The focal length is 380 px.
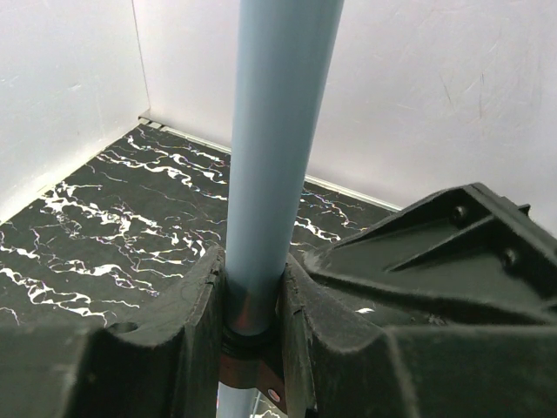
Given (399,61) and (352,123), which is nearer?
(399,61)

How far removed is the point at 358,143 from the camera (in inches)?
25.48

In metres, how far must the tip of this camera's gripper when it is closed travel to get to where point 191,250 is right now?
0.39

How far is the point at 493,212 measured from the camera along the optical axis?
0.500 ft

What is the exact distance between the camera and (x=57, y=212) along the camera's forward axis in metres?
0.54

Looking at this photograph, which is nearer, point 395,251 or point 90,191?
point 395,251

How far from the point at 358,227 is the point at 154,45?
1.604 feet

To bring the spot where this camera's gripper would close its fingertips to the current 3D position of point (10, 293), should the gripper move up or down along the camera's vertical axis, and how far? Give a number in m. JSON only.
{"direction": "down", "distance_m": 0.083}

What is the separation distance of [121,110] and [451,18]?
0.56m

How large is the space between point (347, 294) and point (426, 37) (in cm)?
48.1

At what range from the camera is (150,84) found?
0.73m

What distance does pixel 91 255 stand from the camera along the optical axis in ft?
1.61

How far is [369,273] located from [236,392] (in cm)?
6.8

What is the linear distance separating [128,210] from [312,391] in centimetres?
54.8

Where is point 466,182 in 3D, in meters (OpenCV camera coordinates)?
(0.301, -0.043, 0.622)

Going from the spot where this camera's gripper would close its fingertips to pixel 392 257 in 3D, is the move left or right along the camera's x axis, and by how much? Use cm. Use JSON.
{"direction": "right", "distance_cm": 5.8}

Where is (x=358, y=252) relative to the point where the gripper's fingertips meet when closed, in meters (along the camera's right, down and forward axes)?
(0.045, 0.000, 0.015)

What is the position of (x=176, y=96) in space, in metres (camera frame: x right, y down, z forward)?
(-0.202, -0.222, 0.731)

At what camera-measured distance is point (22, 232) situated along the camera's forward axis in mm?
500

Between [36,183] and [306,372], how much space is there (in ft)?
2.05

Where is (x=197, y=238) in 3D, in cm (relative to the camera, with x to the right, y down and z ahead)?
(-11.8, 4.2, 53.8)

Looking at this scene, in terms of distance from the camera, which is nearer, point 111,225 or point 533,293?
point 533,293

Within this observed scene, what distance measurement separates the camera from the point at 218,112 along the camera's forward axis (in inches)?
28.24

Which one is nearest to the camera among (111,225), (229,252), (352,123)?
(229,252)

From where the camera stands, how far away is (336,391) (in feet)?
0.17

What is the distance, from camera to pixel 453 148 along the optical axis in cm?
59.5

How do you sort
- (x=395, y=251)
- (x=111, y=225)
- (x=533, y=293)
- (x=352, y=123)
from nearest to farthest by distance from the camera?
(x=533, y=293) < (x=395, y=251) < (x=111, y=225) < (x=352, y=123)
